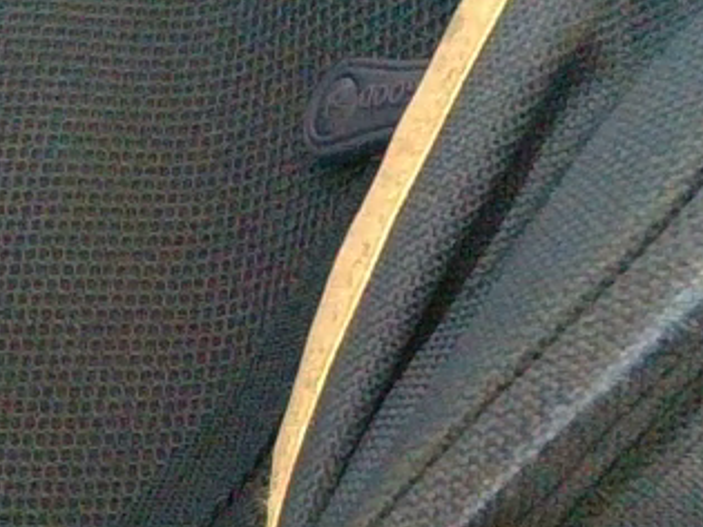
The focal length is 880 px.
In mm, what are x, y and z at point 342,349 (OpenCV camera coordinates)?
(-1, 8, 82)

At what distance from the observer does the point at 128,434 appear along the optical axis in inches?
4.57

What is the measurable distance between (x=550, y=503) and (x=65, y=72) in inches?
3.68

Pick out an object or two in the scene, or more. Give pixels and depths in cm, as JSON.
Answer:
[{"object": "fabric", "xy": [509, 378], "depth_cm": 6.8}]

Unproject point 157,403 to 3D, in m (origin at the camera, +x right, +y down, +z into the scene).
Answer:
(-0.027, 0.019, 0.118)

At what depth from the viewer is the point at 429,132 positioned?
86mm

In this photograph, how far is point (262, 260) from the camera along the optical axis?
4.90 inches

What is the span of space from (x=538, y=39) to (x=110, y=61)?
0.240 feet

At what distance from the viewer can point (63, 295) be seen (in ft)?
0.392

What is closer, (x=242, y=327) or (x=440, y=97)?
(x=440, y=97)

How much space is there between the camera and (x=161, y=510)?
0.111m

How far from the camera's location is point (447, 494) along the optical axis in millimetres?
66

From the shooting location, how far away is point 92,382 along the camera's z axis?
0.385ft

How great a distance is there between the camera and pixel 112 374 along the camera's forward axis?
118mm

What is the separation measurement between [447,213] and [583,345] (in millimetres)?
21

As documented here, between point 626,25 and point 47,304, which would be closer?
point 626,25
